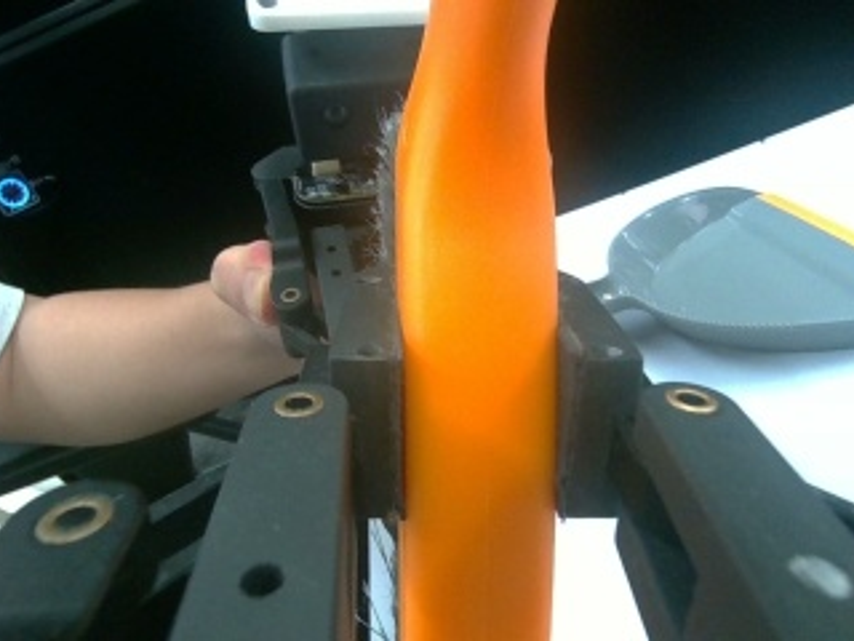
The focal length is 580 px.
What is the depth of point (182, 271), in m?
1.026
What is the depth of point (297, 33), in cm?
15.5
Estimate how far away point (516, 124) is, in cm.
7.5
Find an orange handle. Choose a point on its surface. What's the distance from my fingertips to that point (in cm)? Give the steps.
Where the fingertips would meet: pixel (463, 354), depth ~ 11.2 cm
Orange handle: pixel (476, 244), depth ~ 7.7 cm
Ahead = object depth - fingertip depth = 7.7 - 11.2 = -3.5 cm
Right of the fingertips ~ -0.1 cm
Down from the fingertips ~ -1.7 cm
Distance = sqrt(ahead**2 + right**2 + down**2) = sqrt((-3.5)**2 + (-0.1)**2 + (-1.7)**2) = 3.9 cm
